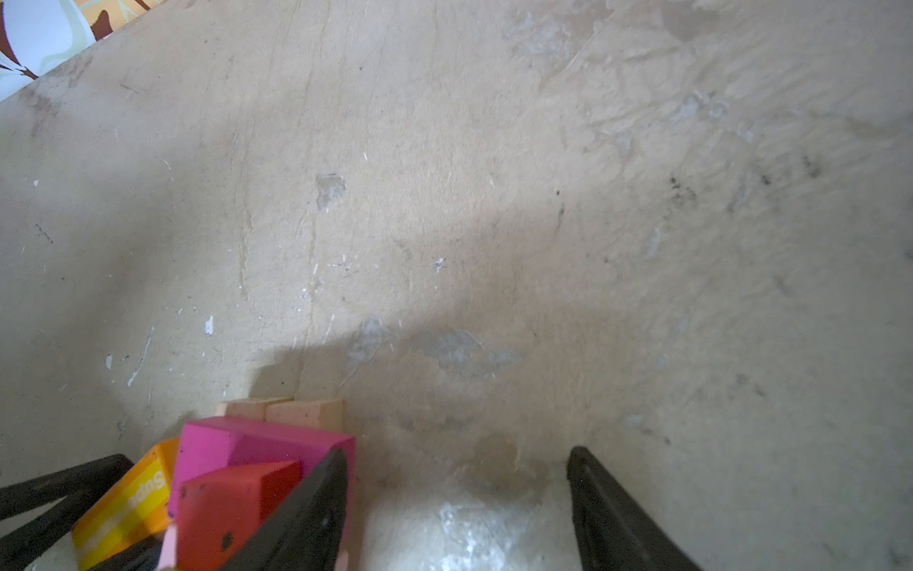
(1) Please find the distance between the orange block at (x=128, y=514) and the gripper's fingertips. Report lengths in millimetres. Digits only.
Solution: 139
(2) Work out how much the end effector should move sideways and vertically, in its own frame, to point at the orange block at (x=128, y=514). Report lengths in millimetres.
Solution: left: 129; down: 47
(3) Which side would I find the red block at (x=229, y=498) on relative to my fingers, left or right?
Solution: left
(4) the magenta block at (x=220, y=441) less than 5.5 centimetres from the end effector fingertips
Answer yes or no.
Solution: no
